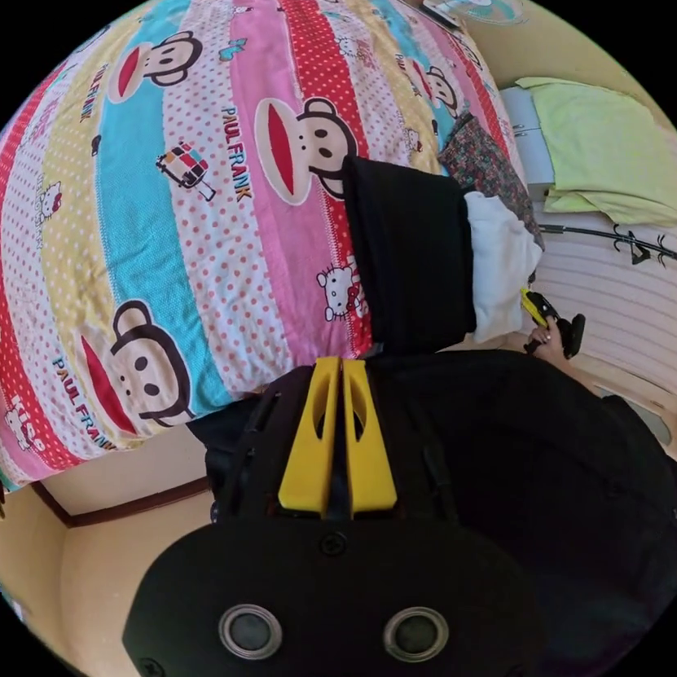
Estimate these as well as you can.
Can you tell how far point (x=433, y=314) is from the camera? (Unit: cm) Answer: 53.1 centimeters.
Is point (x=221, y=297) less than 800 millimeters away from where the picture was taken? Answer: Yes.
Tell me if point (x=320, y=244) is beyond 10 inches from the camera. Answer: Yes.
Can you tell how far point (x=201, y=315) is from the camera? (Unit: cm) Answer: 36.4 centimeters.
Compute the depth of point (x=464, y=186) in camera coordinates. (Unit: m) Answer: 0.564 meters.
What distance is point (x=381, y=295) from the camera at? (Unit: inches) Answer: 19.5 inches.
